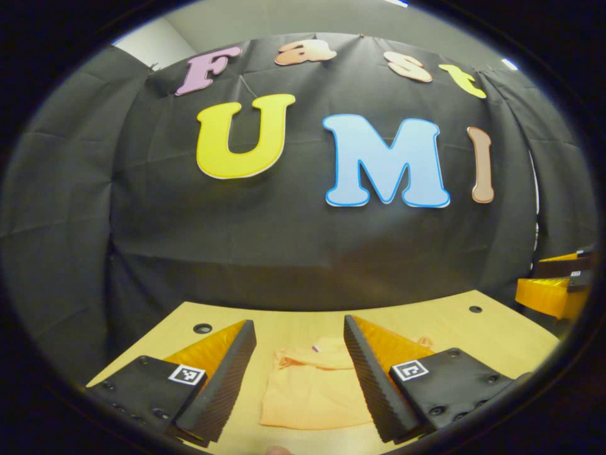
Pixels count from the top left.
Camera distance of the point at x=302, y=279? 580 millimetres
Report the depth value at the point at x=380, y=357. 82 millimetres
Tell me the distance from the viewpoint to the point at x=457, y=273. 587 millimetres
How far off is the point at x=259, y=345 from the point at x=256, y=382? 132 millimetres
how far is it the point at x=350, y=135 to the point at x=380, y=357 636 millimetres
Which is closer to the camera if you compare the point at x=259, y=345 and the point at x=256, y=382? the point at x=256, y=382
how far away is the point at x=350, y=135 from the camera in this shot 560 millimetres
